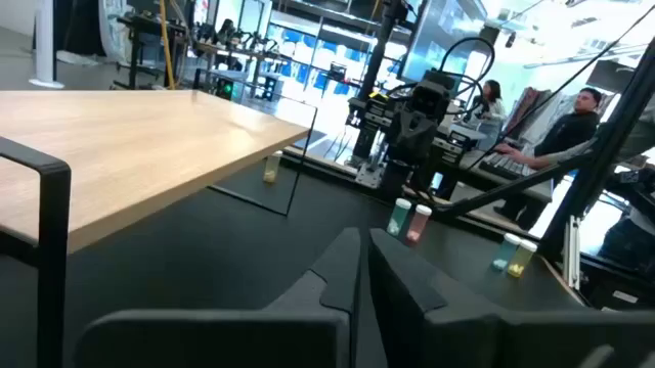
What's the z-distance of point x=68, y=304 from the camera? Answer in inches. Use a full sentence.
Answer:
From the viewpoint of this photo, point x=68, y=304 is 10.3 inches away.
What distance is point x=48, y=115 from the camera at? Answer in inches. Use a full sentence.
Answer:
Point x=48, y=115 has a depth from the camera of 9.9 inches.
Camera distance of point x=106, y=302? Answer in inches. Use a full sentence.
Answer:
From the lens, point x=106, y=302 is about 10.7 inches away.
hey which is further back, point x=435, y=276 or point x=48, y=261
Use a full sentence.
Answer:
Between point x=435, y=276 and point x=48, y=261, the greater distance from the camera belongs to point x=48, y=261.
